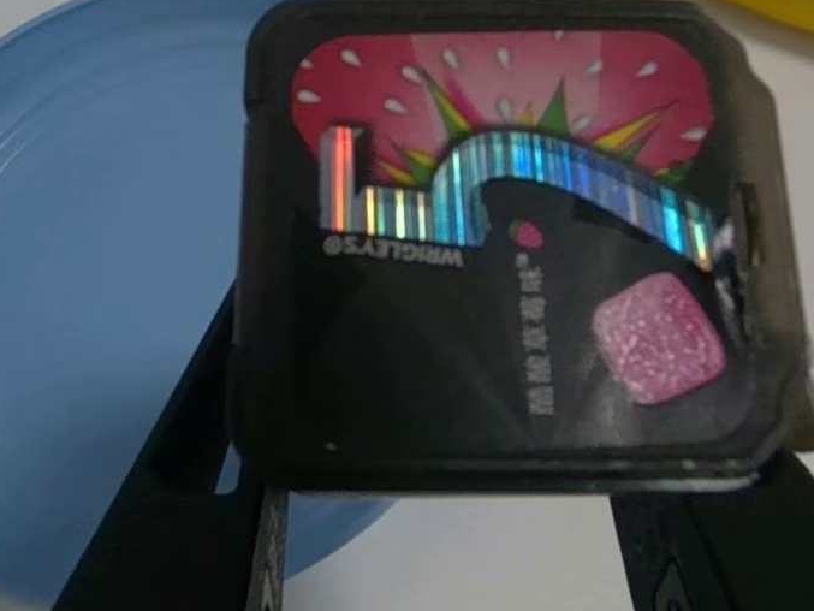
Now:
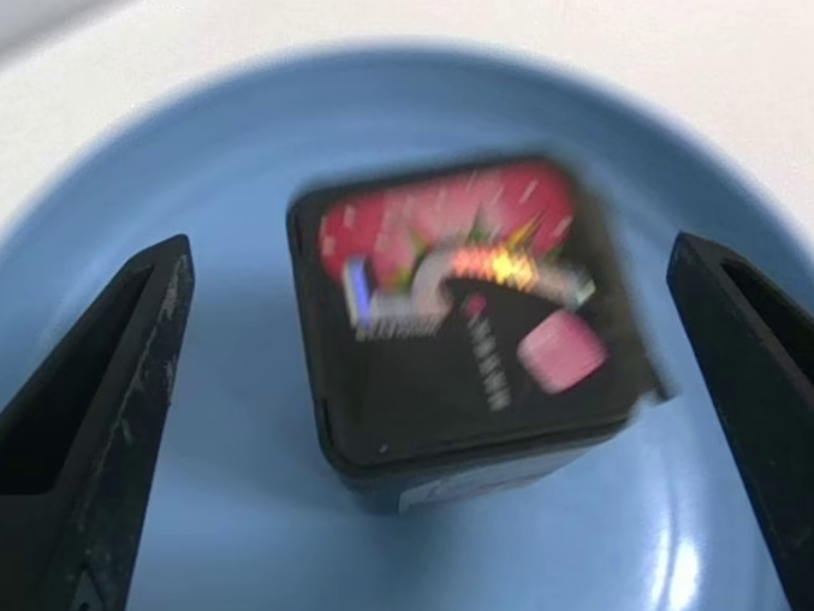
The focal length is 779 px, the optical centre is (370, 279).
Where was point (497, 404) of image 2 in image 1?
moved
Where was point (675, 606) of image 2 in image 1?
hidden
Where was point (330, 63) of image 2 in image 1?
[125, 3]
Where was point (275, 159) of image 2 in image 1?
[92, 76]
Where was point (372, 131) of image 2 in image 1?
[161, 48]
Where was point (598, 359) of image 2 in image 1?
moved
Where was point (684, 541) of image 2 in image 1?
hidden
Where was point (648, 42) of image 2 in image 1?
out of view
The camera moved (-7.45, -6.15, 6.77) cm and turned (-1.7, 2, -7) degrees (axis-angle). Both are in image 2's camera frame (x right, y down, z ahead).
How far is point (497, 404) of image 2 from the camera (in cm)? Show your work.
In image 1: it moved, so can't triangulate
Estimated depth: about 11.6 cm
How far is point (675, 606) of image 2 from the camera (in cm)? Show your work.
In image 1: hidden, so can't triangulate
Estimated depth: about 16.6 cm
